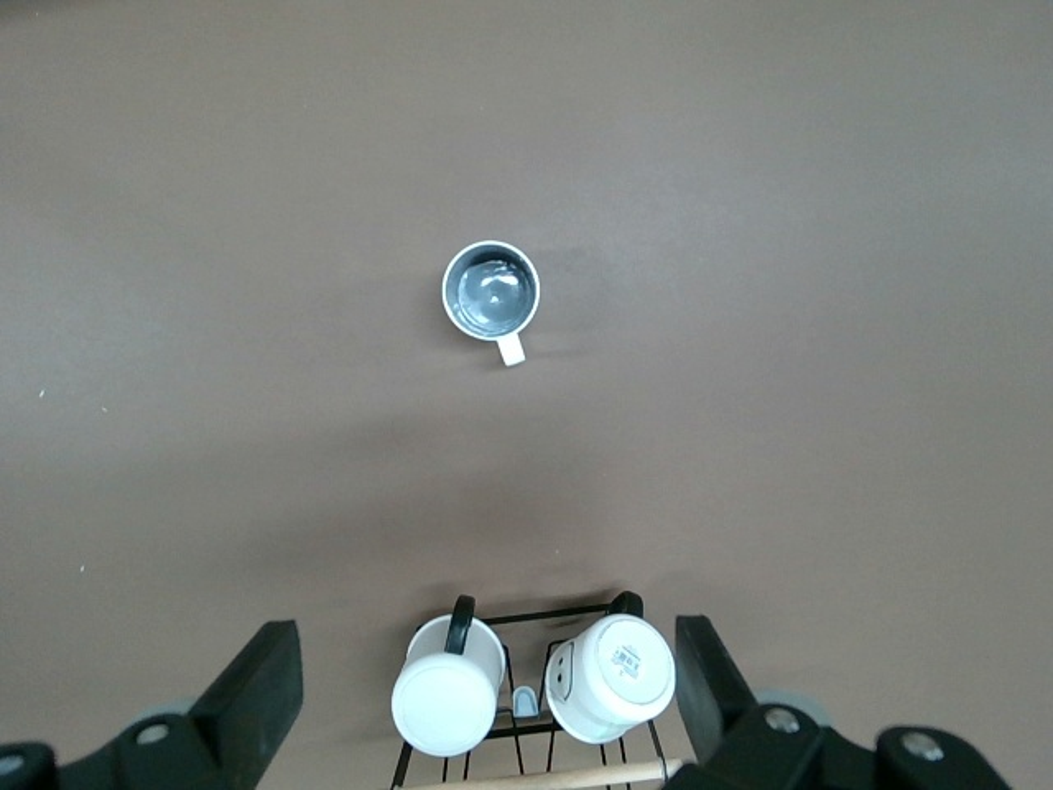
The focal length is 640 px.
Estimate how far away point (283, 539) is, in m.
0.656
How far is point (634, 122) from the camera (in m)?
0.605
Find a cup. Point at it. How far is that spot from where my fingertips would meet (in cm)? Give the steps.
Where the fingertips would meet: at (488, 629), depth ≈ 16.4 cm
Cup: at (491, 288), depth ≈ 59.3 cm
Ahead = object depth - fingertip depth = 59.3 - 16.4 = 42.9 cm
Right of the fingertips ≈ -2.6 cm
Down from the fingertips ≈ -16.1 cm
Distance = sqrt(ahead^2 + right^2 + down^2) = sqrt(42.9^2 + (-2.6)^2 + (-16.1)^2) = 45.9 cm
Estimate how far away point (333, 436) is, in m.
0.643
